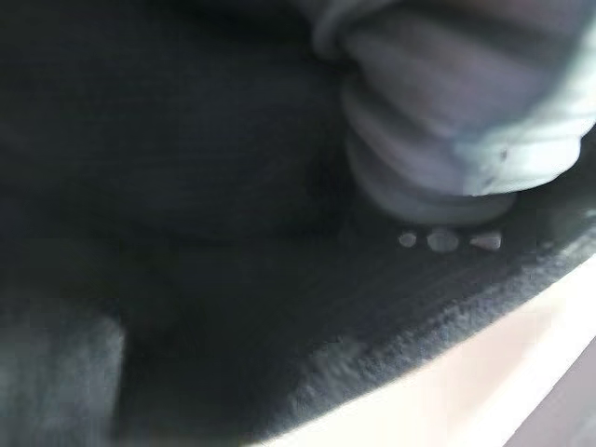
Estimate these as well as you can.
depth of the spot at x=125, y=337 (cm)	6.7
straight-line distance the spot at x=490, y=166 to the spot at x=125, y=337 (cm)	8.8
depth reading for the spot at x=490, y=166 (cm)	6.1
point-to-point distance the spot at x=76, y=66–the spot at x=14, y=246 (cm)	4.6
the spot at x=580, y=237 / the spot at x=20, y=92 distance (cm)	12.7
